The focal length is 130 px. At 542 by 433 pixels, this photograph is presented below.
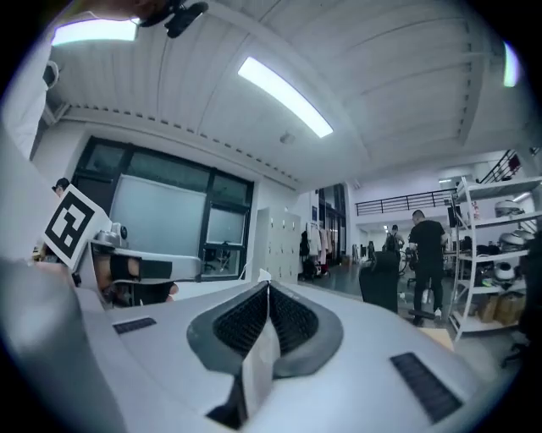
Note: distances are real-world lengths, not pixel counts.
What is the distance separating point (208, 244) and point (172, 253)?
0.650 m

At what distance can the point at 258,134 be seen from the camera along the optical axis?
1.818 meters

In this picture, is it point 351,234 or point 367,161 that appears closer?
point 367,161

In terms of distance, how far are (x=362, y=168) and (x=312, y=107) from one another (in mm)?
1679

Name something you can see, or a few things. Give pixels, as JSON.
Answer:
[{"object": "tissue", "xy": [256, 364]}]

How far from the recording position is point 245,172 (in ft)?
8.143

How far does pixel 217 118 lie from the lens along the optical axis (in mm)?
1496

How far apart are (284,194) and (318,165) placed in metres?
1.031

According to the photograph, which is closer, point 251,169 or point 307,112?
point 307,112

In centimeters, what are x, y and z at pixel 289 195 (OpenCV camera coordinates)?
(49.6, -58.9, 317.1)

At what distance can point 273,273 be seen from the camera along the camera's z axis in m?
2.105

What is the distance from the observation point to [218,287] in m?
1.881

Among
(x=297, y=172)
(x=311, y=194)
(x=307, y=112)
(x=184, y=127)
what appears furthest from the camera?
(x=311, y=194)

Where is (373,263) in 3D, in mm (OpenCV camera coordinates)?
(781, 331, 780)

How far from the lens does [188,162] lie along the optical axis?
6.831ft

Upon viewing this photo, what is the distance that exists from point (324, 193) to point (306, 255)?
2.939m

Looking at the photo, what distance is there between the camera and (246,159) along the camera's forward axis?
235.2cm

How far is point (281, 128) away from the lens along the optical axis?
166.2 centimetres
